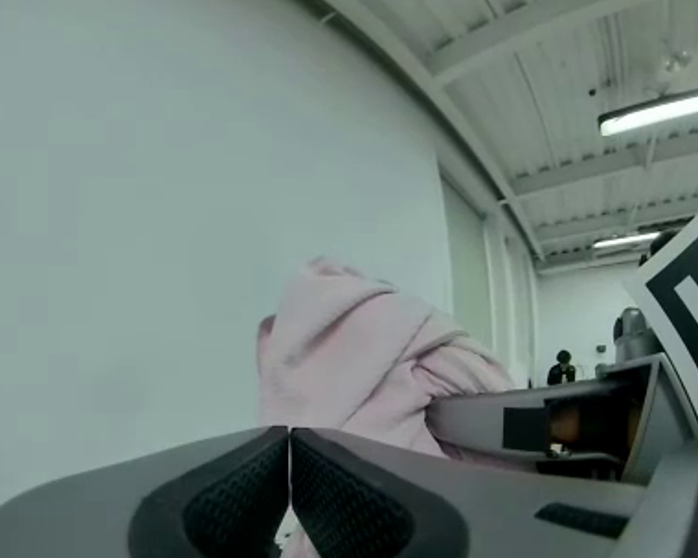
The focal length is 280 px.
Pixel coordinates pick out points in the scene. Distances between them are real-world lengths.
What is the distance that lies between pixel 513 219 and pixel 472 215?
42.79 inches

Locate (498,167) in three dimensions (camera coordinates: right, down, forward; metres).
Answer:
(1.445, -1.043, 2.508)

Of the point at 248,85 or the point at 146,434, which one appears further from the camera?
the point at 248,85

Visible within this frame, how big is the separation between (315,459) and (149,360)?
0.499 metres

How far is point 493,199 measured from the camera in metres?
2.769

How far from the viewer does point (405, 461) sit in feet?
0.258

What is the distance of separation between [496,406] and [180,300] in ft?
1.787

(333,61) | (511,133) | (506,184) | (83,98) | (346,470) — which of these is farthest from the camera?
(506,184)

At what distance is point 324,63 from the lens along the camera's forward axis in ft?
3.362

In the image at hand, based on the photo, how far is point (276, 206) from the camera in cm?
71.3

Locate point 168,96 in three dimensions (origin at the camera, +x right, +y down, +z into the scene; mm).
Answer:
(-413, -458, 513)

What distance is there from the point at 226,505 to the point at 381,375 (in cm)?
11.5

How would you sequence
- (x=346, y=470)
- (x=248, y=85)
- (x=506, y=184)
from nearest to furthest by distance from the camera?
1. (x=346, y=470)
2. (x=248, y=85)
3. (x=506, y=184)

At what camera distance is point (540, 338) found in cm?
465.5

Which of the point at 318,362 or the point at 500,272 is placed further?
the point at 500,272

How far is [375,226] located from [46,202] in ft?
3.223

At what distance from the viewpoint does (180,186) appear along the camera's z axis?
20.39 inches

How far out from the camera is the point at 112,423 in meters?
0.344

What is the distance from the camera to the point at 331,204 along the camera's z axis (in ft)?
2.900

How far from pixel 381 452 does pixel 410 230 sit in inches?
49.15

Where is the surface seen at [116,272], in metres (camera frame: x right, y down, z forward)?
(-0.422, -0.017, 0.397)

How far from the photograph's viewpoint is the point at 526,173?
9.169 ft

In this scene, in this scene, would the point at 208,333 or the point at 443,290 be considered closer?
the point at 208,333
